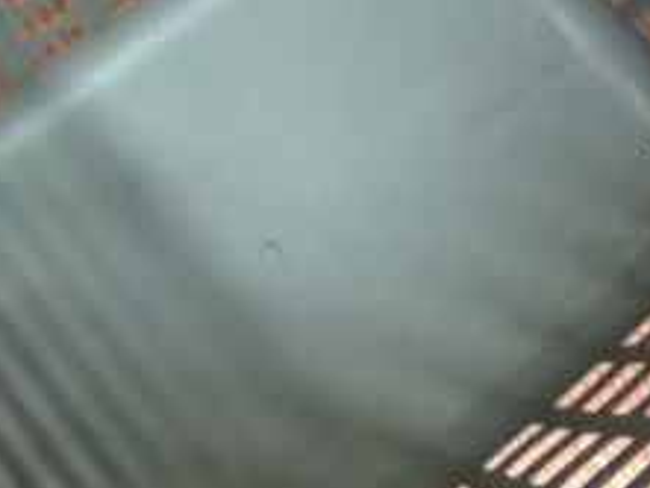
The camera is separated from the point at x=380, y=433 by 15 in.
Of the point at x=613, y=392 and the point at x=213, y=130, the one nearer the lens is the point at x=613, y=392.
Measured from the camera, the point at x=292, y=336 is 15 in away.
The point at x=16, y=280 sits 15 in from the camera.
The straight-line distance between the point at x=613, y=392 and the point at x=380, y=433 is 4 in.
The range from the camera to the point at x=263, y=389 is 15 in.
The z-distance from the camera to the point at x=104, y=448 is 15 in.
